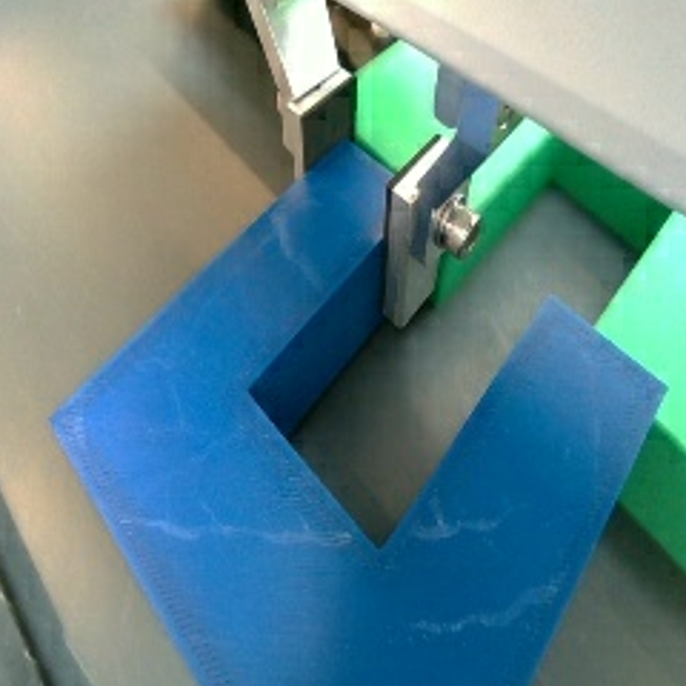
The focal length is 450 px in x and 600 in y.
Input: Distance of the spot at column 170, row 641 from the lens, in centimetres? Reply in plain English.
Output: The spot at column 170, row 641 appears at a camera distance of 11.1 cm.
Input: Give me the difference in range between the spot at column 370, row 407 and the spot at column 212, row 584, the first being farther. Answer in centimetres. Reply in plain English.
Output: Relative to the camera, the spot at column 370, row 407 is deeper than the spot at column 212, row 584 by 4.7 cm.
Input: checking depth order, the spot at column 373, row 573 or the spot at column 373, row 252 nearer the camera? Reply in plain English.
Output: In this photo, of the spot at column 373, row 573 and the spot at column 373, row 252, the one closer to the camera is the spot at column 373, row 573.
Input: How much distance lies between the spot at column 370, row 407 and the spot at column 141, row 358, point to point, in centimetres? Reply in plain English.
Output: Taking depth into account, the spot at column 370, row 407 and the spot at column 141, row 358 are 6.6 cm apart.
